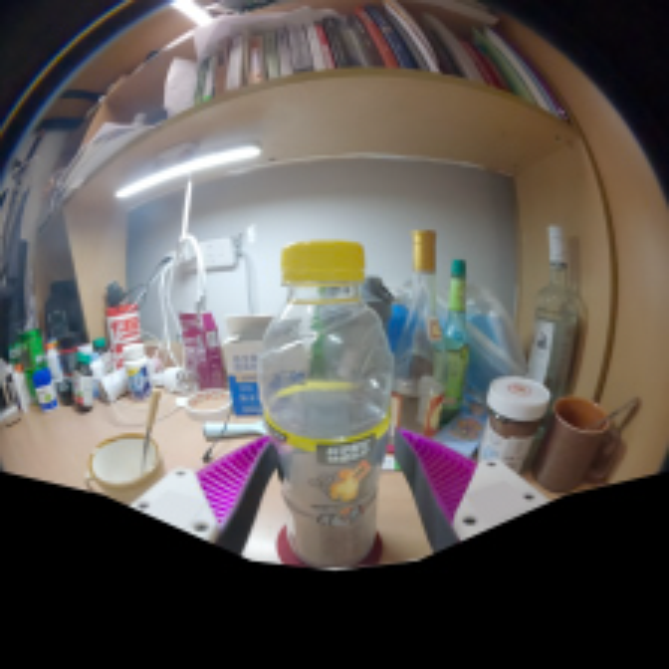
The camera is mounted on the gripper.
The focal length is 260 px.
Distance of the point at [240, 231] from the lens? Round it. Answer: Approximately 24 inches.
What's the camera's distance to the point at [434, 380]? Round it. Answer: 12 inches.
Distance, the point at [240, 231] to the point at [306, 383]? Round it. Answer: That's roughly 24 inches.
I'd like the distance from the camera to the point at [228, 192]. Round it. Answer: The depth is 23 inches.
